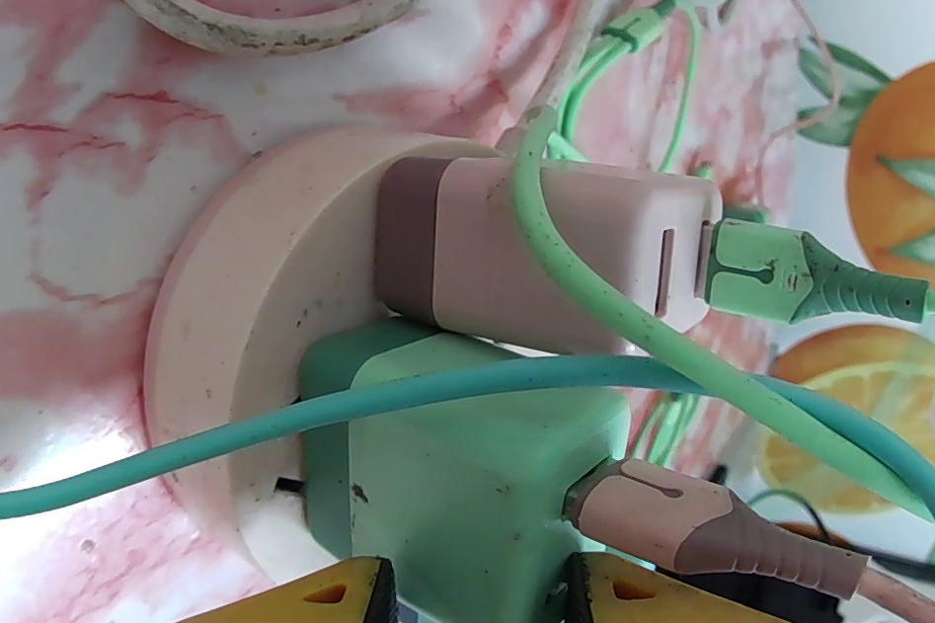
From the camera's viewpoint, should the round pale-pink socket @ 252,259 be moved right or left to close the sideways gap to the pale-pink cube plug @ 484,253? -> right
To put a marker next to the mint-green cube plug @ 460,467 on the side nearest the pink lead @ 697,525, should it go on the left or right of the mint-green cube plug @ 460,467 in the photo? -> right
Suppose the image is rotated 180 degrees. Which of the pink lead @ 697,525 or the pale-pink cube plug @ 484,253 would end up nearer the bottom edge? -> the pale-pink cube plug
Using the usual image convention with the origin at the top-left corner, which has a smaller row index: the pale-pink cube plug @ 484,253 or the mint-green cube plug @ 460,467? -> the pale-pink cube plug
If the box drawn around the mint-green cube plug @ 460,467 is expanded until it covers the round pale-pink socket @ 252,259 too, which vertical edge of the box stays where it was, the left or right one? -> right
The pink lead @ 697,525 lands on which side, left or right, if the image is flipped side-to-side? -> left
